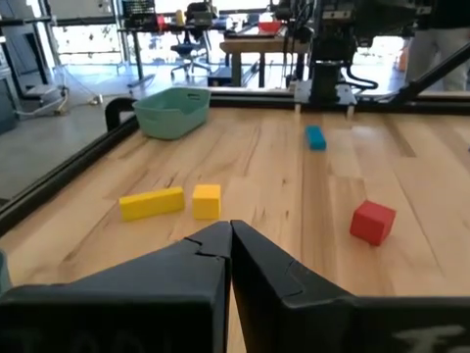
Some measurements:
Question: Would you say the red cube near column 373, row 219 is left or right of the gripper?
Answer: right

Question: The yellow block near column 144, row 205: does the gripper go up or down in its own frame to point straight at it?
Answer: down

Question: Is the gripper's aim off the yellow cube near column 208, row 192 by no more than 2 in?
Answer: no

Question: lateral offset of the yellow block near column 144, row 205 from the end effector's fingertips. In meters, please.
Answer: left: 0.075

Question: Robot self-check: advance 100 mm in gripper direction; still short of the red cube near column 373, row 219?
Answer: yes

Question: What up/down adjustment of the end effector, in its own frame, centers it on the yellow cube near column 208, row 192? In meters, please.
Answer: down: 0.082

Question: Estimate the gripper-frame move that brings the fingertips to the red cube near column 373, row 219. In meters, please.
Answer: right: 0.159; down: 0.086; forward: 0.181

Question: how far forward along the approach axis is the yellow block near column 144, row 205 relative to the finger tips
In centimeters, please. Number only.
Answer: 24.2

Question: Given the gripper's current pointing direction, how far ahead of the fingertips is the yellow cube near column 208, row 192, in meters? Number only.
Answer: 0.240

